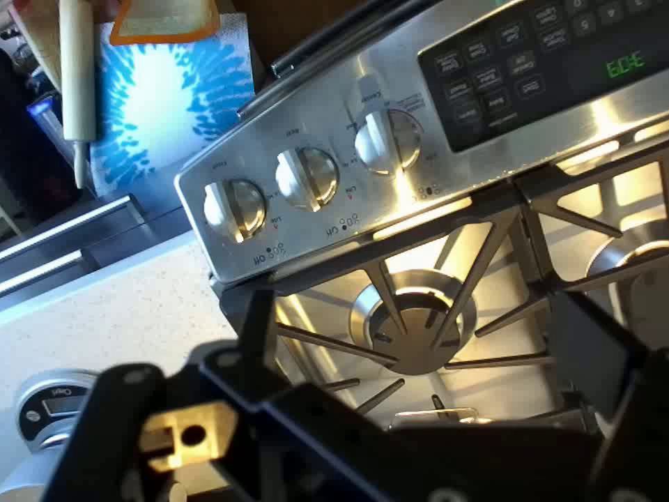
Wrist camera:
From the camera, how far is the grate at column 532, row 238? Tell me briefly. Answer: About 45.4 centimeters from the camera.
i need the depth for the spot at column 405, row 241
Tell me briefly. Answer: 42.8 centimeters, roughly.
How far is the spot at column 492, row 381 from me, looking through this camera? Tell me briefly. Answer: 55.5 centimeters or so.
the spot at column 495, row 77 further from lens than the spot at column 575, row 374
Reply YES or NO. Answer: YES
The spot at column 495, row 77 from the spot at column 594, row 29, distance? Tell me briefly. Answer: Around 7.4 centimeters.
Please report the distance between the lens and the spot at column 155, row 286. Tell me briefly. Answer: The spot at column 155, row 286 sits about 50.1 centimeters away.
